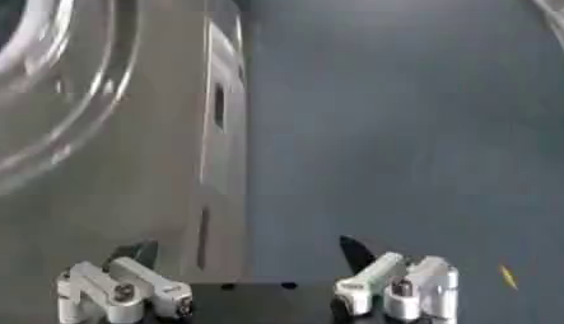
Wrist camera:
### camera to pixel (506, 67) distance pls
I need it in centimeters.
around 52.2 centimeters

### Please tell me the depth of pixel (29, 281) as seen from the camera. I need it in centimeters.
around 29.3 centimeters

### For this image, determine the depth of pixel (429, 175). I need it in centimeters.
around 51.1 centimeters

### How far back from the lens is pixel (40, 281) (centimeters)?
around 29.9 centimeters

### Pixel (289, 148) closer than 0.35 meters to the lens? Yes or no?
no

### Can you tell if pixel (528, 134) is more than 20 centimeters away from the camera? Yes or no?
yes

